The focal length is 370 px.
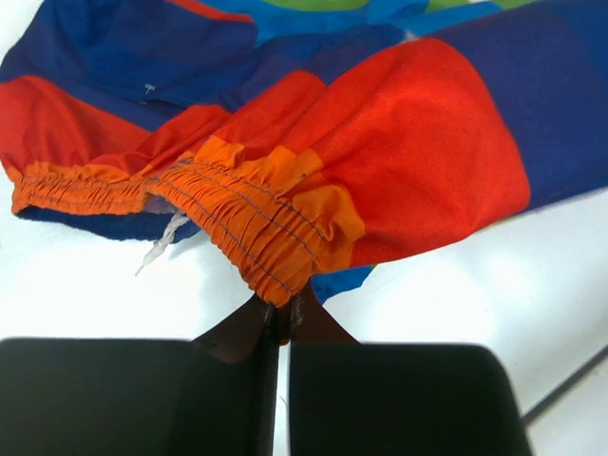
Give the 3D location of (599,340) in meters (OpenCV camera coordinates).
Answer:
(0.366, 0.135, 0.457)

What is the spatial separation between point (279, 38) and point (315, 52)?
4.9cm

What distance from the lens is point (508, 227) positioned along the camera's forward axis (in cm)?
43.9

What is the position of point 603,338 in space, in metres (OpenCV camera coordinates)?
(0.373, 0.133, 0.459)

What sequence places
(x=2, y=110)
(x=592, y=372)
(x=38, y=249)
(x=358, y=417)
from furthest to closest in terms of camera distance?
1. (x=592, y=372)
2. (x=38, y=249)
3. (x=2, y=110)
4. (x=358, y=417)

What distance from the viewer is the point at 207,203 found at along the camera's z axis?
4.74 inches

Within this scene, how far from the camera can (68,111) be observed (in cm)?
28.7

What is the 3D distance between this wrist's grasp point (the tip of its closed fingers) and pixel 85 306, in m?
0.25

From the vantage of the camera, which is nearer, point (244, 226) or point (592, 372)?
point (244, 226)

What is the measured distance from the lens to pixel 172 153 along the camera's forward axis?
279mm

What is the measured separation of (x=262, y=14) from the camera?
0.38 m

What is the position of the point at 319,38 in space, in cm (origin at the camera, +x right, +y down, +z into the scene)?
(1.6, -19.1, 36.7)

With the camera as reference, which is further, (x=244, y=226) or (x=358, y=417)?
(x=244, y=226)

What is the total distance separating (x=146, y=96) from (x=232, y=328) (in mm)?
300

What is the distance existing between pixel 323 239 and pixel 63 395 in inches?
3.58

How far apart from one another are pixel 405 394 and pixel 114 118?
1.125 feet

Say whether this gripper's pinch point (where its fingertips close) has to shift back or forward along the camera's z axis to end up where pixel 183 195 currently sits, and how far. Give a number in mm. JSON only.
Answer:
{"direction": "back", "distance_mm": 24}

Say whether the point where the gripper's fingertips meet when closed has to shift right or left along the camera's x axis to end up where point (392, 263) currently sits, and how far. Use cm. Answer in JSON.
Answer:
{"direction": "right", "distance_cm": 10.0}

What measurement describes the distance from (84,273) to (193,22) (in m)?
0.26

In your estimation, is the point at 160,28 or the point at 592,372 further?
the point at 592,372

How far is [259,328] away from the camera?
0.284 ft

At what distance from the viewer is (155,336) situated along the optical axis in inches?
13.01

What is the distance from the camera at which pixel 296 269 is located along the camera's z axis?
0.11 metres

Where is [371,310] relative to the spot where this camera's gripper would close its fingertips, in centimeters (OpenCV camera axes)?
(7.6, 6.4, 23.5)

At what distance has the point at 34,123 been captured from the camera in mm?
279

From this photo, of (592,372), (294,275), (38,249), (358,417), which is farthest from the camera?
(592,372)

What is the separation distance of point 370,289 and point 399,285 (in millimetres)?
33
